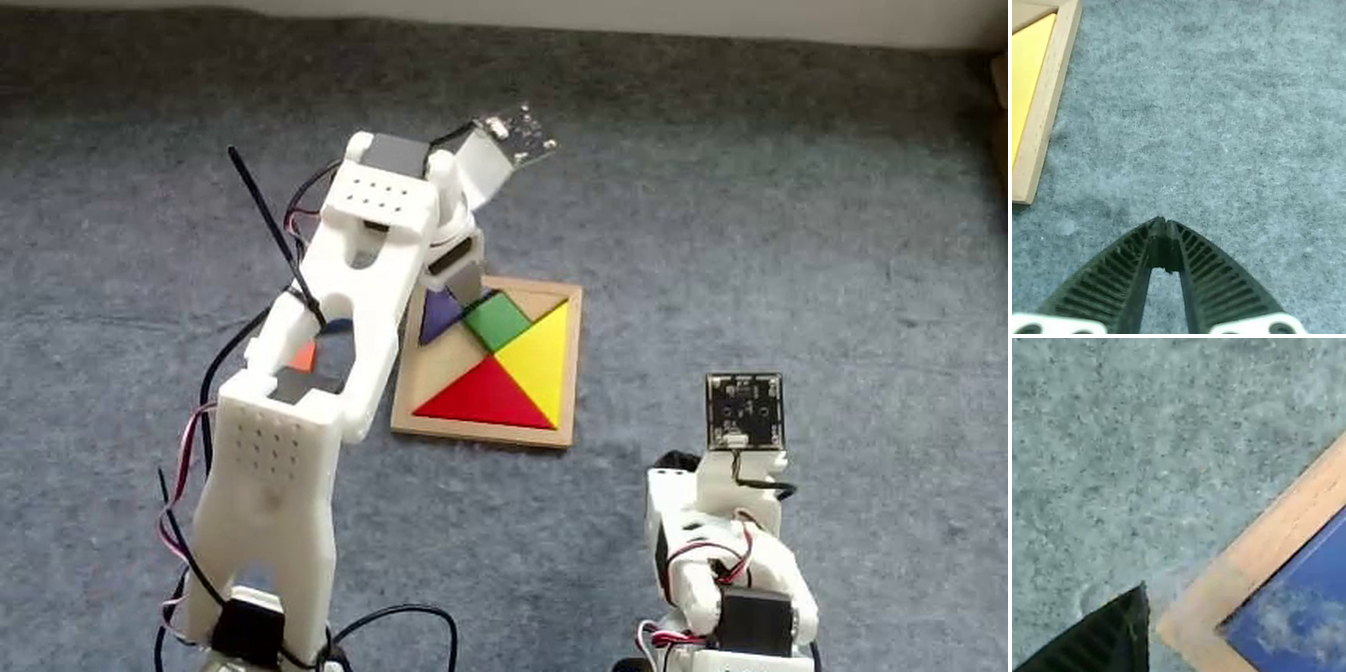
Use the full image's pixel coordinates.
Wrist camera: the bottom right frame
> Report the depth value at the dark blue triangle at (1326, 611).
13.2 cm
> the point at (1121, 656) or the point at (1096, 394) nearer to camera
the point at (1121, 656)
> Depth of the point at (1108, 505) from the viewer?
14.4 cm
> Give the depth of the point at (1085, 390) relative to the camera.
13.9 cm
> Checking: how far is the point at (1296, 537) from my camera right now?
12.9 cm
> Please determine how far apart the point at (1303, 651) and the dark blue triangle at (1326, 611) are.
1.1 cm
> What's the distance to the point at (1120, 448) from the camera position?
14.1 cm
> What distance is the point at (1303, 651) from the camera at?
13.5 cm
